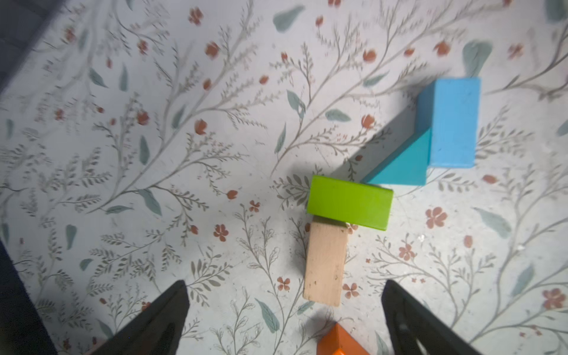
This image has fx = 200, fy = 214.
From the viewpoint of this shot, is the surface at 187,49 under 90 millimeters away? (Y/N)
N
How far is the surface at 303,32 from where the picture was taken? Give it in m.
approximately 0.183 meters
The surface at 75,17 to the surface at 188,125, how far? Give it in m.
approximately 0.202 meters
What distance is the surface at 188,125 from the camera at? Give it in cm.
approximately 20.9 centimeters
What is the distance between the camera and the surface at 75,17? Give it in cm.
approximately 24.0 centimeters
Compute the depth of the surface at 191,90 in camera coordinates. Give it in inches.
approximately 8.2 inches
